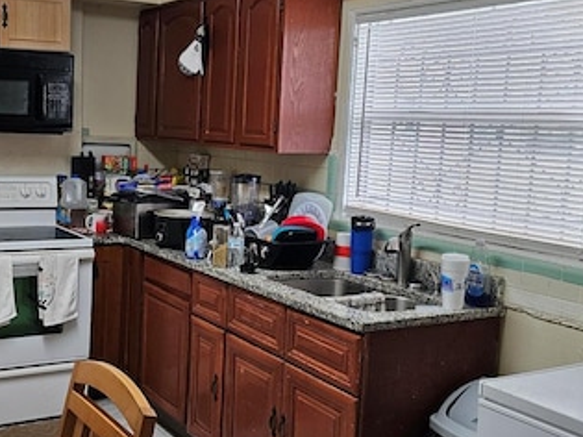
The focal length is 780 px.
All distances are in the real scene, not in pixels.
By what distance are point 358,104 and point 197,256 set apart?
0.97 meters

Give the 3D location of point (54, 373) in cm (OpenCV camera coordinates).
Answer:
(-114, 75, 365)

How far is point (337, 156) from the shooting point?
353cm

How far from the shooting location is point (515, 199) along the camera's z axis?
284 centimetres

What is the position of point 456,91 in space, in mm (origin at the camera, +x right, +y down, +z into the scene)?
(615, -481, 3043)

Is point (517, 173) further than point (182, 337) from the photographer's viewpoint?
No

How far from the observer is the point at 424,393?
2703mm

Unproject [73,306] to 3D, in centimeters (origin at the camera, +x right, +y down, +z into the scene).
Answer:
(-104, 42, 362)

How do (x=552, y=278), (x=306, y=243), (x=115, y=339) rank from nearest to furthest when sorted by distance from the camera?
(x=552, y=278)
(x=306, y=243)
(x=115, y=339)

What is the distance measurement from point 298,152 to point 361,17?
639mm

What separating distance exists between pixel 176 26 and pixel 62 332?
169cm

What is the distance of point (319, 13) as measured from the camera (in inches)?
134

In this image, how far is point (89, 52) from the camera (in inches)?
169

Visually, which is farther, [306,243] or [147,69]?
[147,69]

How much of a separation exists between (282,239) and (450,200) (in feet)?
2.21

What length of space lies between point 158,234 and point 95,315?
0.55m

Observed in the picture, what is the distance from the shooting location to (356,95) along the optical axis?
136 inches

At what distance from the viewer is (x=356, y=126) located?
3.48 meters

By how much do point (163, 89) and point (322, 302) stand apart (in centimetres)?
194

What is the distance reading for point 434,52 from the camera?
312 cm

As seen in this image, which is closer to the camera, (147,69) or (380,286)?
(380,286)

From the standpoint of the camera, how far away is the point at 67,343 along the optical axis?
3.68m

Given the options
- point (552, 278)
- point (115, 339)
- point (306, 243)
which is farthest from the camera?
point (115, 339)
